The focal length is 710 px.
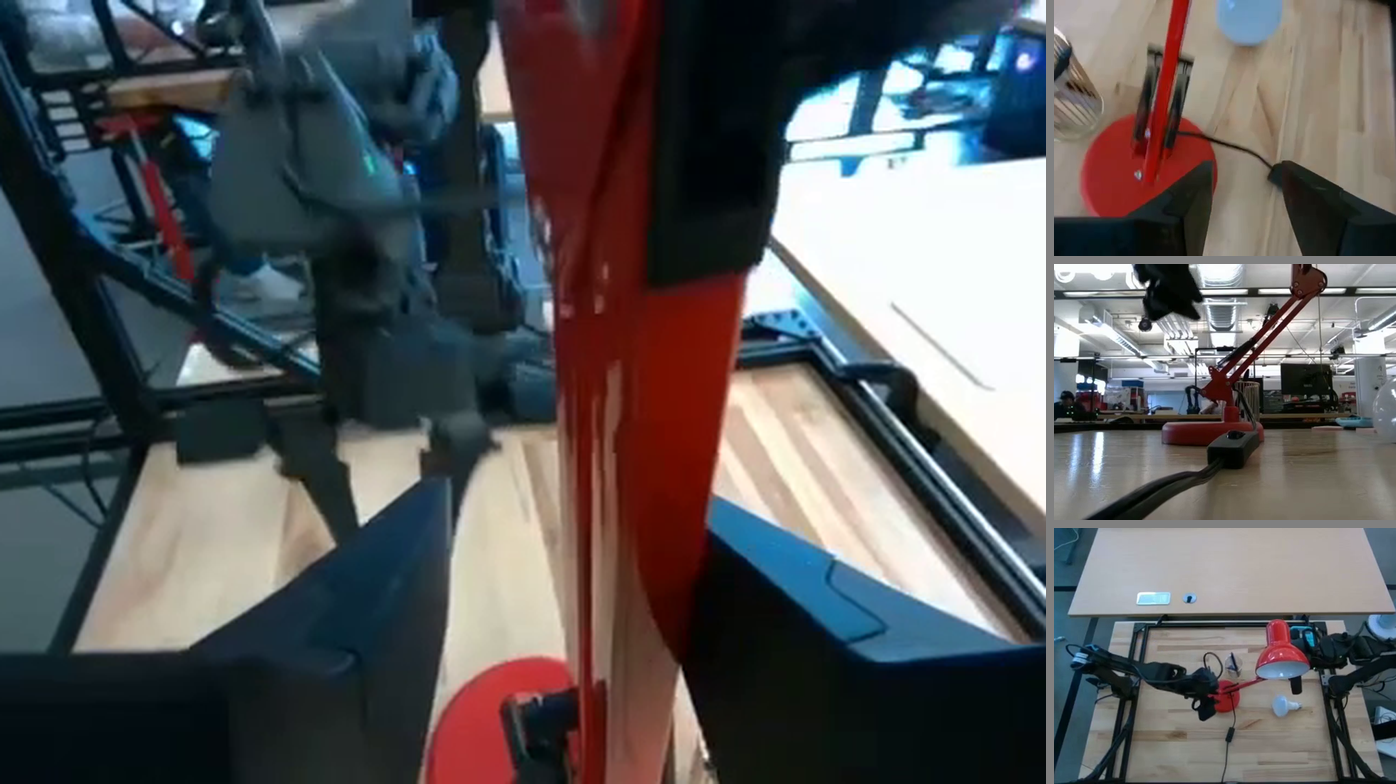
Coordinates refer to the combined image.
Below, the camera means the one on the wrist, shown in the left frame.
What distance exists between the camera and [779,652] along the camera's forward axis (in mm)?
71

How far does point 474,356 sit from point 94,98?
233.3 centimetres

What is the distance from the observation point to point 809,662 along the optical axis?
0.066 meters

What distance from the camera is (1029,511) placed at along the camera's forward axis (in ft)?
2.095

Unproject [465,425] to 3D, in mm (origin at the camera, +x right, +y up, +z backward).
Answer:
(-29, -17, -348)

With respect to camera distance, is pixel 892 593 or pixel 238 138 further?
pixel 238 138

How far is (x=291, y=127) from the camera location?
0.858ft

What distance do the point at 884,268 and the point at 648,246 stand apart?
1.058m

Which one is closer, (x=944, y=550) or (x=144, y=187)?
(x=944, y=550)

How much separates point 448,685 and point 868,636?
1.665 feet

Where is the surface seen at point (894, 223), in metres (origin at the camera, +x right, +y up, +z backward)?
(0.574, 0.261, -1.100)

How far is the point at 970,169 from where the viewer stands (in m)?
1.263

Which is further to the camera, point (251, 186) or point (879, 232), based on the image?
point (879, 232)

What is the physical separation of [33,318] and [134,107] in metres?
1.004

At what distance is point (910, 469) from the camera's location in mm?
670

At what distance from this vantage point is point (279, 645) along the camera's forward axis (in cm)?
5.8

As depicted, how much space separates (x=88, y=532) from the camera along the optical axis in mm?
700

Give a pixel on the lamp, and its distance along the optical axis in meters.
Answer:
(628, 327), 0.070 meters
